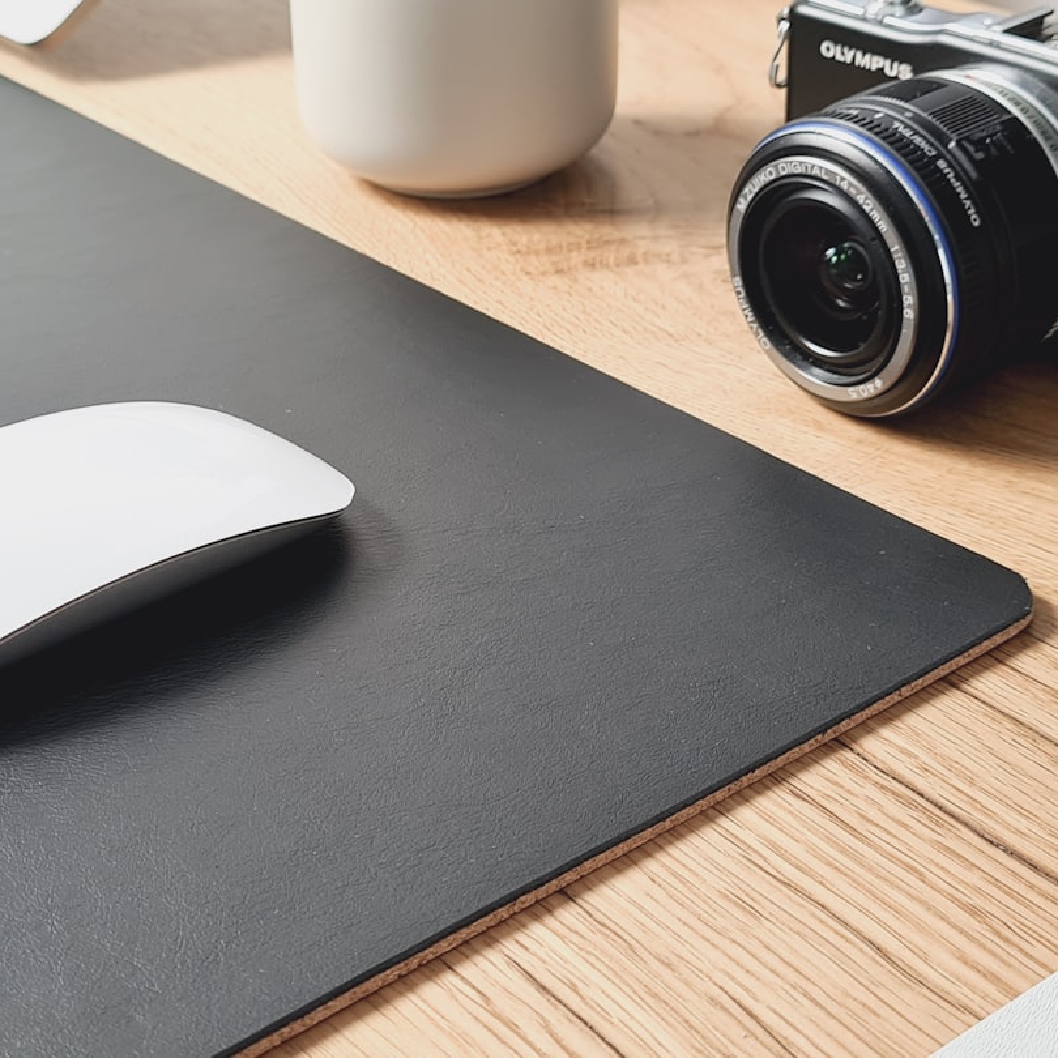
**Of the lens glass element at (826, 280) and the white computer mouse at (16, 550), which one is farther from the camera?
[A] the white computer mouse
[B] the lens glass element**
B

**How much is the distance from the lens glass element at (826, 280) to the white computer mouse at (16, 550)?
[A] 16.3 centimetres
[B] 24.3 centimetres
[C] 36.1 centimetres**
A

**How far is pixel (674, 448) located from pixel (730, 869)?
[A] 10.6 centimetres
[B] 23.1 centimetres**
A

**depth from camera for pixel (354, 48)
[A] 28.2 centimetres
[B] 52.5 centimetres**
B

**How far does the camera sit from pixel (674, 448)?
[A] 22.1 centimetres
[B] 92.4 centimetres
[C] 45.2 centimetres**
C

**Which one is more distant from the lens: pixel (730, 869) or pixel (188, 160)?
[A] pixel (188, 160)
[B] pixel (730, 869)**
A

